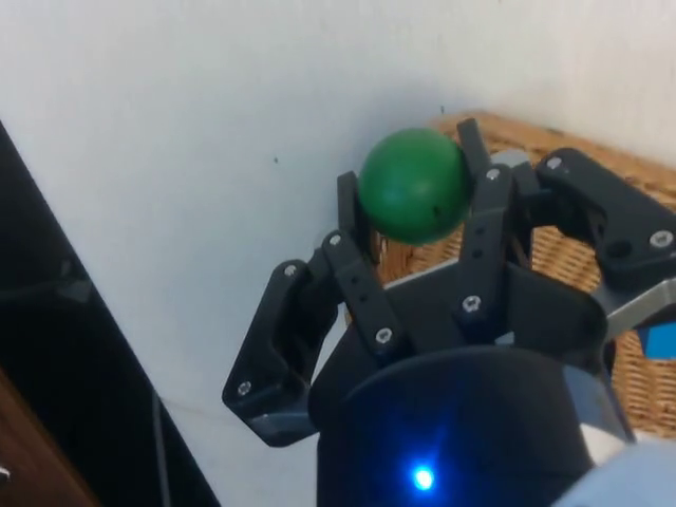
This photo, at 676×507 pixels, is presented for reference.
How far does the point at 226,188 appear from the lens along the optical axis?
1.468ft

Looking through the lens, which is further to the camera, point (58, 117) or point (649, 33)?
point (58, 117)

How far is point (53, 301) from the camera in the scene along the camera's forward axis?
1.648 meters

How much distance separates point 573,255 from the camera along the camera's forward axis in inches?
16.72

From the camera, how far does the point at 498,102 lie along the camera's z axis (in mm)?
380

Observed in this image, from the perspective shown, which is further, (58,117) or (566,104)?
(58,117)

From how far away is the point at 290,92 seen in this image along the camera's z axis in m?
0.394

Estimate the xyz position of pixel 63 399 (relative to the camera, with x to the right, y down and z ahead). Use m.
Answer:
(-0.695, 0.339, 1.631)

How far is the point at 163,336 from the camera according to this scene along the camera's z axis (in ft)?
1.825

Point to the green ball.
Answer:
(413, 187)

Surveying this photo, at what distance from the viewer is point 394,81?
14.97 inches

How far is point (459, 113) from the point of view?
0.387 meters

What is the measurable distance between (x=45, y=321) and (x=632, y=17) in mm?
1630

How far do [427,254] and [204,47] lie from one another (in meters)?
0.194

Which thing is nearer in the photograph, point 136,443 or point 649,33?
point 649,33

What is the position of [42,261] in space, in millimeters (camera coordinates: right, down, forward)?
(-729, -9, 1589)

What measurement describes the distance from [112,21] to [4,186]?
1.252 metres

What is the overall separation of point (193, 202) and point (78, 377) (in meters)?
1.343
